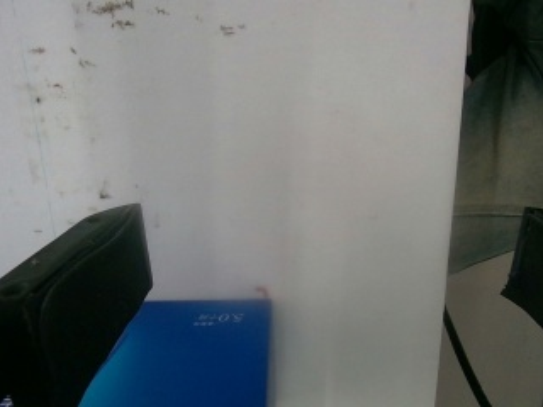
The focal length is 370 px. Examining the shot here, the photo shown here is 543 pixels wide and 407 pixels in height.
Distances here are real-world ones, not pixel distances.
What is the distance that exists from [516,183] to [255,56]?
31.2cm

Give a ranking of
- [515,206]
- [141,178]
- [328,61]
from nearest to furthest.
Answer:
[328,61], [141,178], [515,206]

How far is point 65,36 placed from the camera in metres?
0.25

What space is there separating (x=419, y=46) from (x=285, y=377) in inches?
10.77

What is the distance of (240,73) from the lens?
0.25 meters

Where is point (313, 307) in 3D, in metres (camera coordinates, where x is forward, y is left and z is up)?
(0.290, -0.033, -0.083)

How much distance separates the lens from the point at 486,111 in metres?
0.41

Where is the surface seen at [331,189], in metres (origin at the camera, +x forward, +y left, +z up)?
(0.268, -0.044, 0.011)

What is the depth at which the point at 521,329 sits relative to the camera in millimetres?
1024

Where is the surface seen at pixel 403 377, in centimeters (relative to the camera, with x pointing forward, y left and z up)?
(30.4, -11.1, -14.7)

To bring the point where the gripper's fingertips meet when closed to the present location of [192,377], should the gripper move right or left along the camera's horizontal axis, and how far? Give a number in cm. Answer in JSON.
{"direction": "left", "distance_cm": 5.9}

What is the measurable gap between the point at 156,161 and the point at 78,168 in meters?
0.06

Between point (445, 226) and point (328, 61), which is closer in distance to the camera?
point (328, 61)

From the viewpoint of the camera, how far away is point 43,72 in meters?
0.25

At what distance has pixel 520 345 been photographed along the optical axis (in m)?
1.03

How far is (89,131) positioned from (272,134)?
12.7cm

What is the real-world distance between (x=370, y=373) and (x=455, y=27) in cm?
27.3

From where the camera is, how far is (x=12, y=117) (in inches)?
10.29

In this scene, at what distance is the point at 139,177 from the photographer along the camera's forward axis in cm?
26.9

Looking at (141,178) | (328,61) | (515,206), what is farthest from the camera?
(515,206)

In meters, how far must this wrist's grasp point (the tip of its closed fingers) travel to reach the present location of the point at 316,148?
0.16

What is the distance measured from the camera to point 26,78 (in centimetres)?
25.6

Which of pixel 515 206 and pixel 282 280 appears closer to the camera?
pixel 282 280

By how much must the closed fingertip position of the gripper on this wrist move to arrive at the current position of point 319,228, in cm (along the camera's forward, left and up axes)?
(16.2, -2.0, -1.1)

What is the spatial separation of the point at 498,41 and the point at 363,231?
0.35 meters

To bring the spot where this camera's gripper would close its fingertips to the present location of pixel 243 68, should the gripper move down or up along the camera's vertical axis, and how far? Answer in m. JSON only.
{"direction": "up", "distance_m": 0.099}

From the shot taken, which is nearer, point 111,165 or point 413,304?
point 111,165
